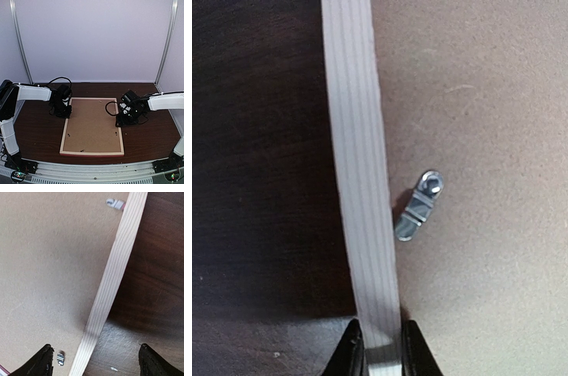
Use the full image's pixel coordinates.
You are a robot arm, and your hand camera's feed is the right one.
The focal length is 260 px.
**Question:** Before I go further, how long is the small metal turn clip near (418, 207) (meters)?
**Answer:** ~0.026 meters

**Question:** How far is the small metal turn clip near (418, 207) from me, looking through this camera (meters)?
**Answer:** ~0.088 meters

